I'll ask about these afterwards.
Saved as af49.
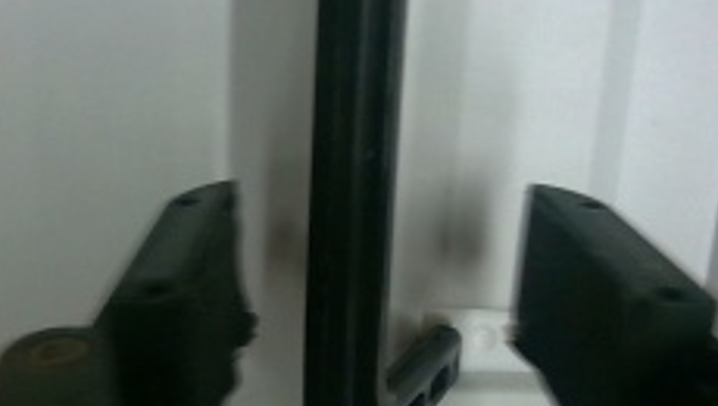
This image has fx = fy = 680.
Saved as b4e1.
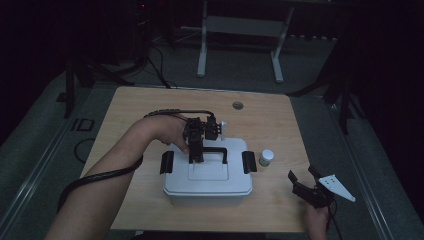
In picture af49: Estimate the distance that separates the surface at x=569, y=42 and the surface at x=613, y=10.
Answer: Roughly 13 mm in a straight line.
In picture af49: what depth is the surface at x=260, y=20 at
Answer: Approximately 161 mm.
